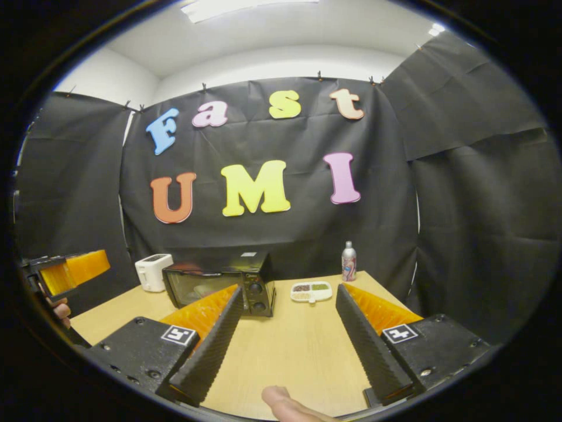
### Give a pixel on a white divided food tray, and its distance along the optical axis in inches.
311,291, 26 in

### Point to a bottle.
348,261

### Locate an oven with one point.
220,284

